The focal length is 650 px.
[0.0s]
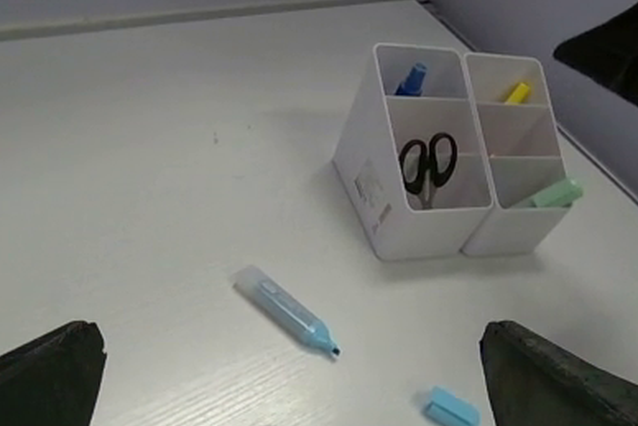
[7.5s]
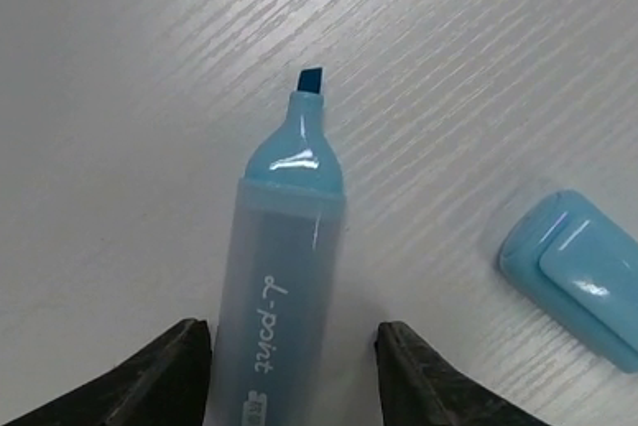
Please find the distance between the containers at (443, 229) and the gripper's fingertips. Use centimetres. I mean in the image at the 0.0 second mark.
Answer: 44.8 centimeters.
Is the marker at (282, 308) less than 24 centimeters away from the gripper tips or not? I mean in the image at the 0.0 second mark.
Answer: No.
